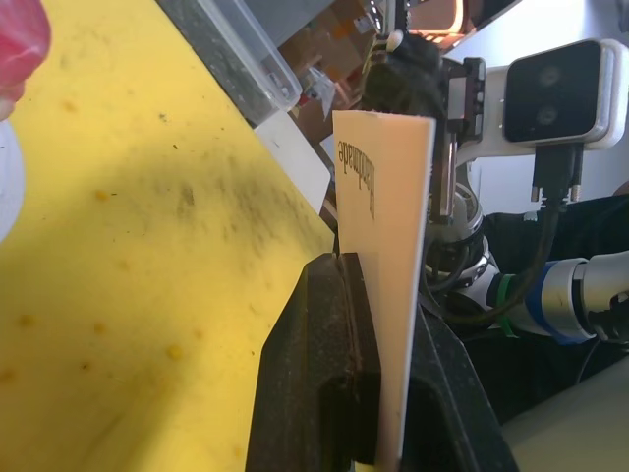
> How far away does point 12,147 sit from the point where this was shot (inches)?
5in
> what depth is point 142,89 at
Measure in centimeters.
25cm
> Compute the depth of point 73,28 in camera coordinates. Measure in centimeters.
22cm
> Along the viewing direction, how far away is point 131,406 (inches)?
6in
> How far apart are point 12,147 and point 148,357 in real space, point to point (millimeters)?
93mm
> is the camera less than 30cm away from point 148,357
yep
